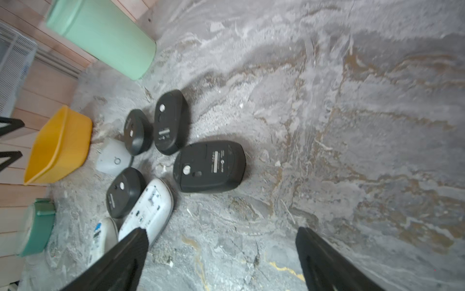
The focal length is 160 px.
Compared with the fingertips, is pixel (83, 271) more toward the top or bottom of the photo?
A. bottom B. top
A
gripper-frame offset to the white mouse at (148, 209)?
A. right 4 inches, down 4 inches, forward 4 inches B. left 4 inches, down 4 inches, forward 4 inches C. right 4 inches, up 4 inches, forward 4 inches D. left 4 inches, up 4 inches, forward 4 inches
B
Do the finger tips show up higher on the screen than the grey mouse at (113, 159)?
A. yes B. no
B
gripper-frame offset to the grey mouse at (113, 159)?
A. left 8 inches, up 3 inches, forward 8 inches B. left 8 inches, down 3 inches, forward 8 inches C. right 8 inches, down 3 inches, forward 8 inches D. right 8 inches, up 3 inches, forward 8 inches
B
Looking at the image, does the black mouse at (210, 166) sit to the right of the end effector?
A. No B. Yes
A
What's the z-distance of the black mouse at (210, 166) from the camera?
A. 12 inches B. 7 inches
B
